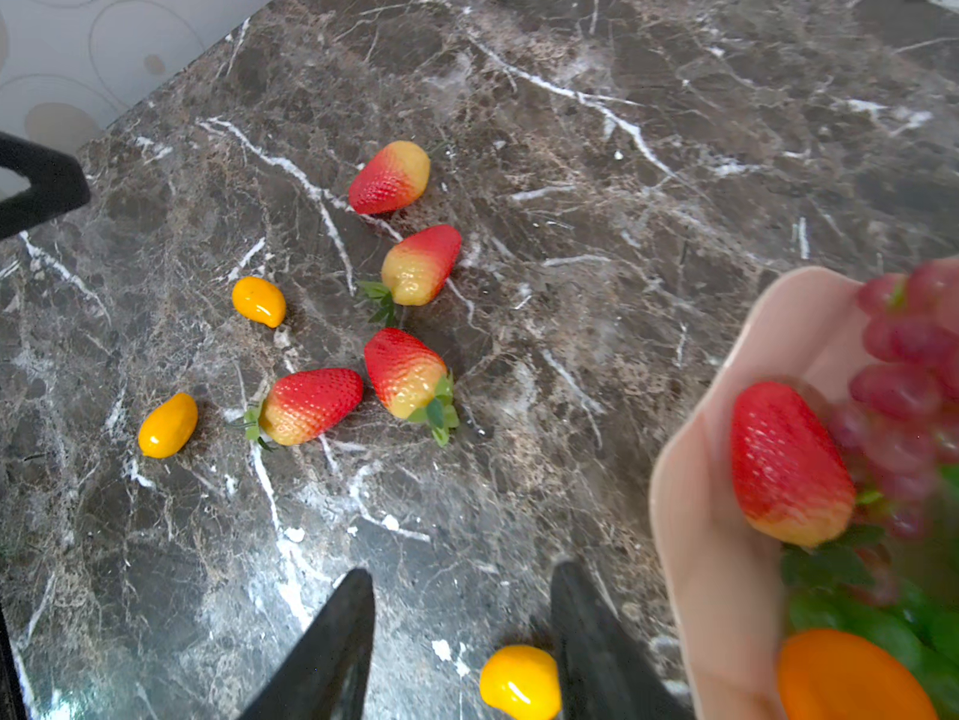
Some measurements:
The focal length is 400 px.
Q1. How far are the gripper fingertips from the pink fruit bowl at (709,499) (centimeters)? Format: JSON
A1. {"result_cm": 13.3}

